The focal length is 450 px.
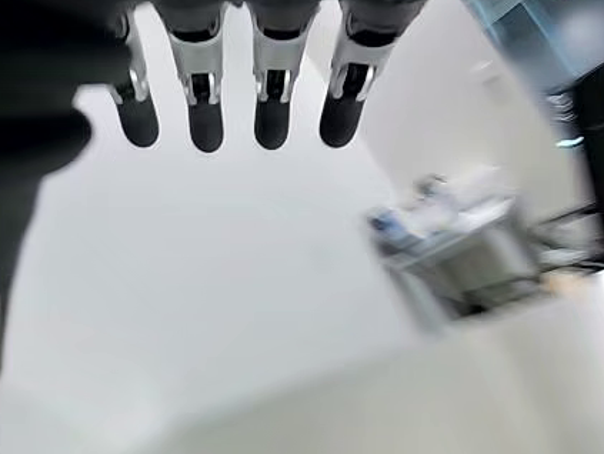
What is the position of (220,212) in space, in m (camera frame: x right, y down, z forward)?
(-0.182, -0.033, 0.989)

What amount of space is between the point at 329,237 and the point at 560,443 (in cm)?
93.7

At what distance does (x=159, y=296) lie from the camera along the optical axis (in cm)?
77.9

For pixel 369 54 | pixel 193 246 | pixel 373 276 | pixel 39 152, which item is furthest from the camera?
pixel 373 276

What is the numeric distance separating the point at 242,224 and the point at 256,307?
197 millimetres

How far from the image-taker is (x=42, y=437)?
21.87 inches

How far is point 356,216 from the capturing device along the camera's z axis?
4.680ft

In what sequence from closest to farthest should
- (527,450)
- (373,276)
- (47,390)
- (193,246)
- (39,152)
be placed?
(39,152) → (527,450) → (47,390) → (193,246) → (373,276)

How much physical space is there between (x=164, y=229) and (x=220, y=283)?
159 millimetres

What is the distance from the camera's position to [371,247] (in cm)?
141.4

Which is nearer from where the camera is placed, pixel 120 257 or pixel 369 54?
pixel 369 54

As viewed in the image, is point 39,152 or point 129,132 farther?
point 129,132

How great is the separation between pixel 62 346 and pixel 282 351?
1.514 feet

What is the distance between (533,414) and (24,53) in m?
0.413

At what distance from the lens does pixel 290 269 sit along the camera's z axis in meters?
1.087

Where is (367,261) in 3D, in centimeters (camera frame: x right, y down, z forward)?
(18.6, 10.3, 136.1)

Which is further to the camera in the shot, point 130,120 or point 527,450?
point 527,450

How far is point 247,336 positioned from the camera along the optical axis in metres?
0.897

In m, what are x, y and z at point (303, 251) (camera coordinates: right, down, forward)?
(0.001, 0.064, 1.156)

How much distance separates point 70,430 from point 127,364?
126 mm

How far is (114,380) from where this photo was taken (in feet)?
2.164

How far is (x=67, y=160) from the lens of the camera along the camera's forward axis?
0.184 ft

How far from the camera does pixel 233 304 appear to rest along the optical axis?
0.904m
